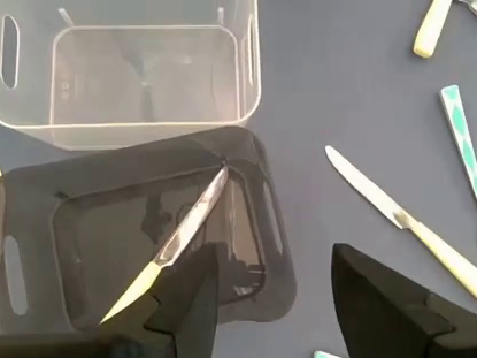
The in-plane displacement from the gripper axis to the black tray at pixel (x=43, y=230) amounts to 18 cm to the left and 8 cm down.
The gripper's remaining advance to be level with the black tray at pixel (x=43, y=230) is 20 cm.
